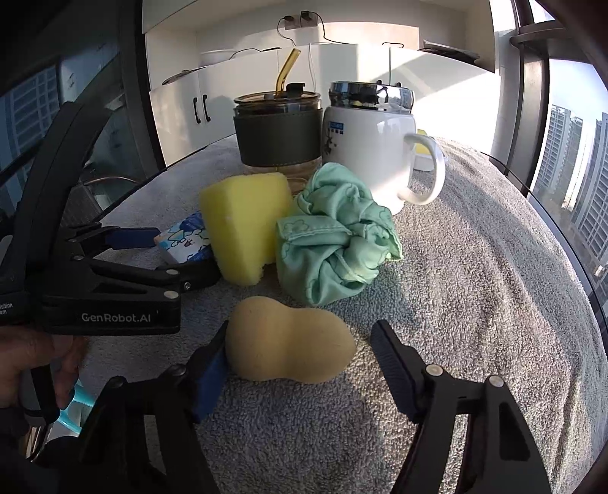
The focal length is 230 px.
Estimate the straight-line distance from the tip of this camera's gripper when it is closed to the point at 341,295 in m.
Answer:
0.030

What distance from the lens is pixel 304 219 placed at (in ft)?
0.412

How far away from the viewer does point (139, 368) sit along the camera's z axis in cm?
10.6

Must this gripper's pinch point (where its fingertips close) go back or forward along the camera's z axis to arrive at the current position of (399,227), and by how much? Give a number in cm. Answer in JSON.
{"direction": "forward", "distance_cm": 6.3}

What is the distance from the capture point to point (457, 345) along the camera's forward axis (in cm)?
11.0

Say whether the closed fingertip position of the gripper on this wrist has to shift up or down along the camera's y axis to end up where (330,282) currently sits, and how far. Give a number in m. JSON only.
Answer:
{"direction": "up", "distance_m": 0.027}

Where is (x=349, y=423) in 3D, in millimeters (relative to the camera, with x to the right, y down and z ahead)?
(21, 74, 89)

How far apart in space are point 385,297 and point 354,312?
0.023 metres

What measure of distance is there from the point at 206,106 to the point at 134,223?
0.864m

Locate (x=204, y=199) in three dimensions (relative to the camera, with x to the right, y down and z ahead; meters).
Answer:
(-0.058, -0.037, 0.122)

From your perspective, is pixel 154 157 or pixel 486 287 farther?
pixel 154 157

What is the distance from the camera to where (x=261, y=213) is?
0.127m

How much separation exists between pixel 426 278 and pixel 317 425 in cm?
11.9

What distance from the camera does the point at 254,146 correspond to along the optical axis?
191 mm

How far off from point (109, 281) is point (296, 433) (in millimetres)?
112

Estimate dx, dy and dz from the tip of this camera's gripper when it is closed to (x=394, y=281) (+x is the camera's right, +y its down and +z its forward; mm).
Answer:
(59, -25, 20)

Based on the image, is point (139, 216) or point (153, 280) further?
point (139, 216)

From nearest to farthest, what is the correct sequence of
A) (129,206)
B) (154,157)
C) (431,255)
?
(431,255) < (129,206) < (154,157)

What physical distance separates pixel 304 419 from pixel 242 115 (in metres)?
0.230

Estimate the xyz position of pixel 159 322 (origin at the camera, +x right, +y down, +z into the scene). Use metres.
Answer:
(-0.067, 0.027, 0.090)

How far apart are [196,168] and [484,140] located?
2.782 feet

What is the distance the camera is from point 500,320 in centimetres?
11.4

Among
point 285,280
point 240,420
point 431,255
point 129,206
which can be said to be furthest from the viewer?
point 129,206

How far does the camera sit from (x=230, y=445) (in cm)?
8.0

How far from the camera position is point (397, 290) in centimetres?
14.3

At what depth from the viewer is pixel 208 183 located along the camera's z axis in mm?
291

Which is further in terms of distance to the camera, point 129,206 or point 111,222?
point 129,206
